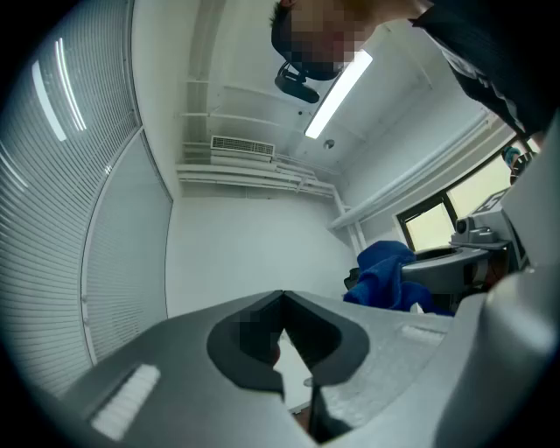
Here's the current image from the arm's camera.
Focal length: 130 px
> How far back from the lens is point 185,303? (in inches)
That's 51.2 inches.
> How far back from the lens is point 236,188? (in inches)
That's 87.3 inches.
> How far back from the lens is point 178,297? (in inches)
That's 50.8 inches.
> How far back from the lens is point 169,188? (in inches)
That's 51.8 inches.
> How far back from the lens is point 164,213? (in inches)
That's 50.8 inches.
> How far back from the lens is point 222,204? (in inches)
That's 79.4 inches.
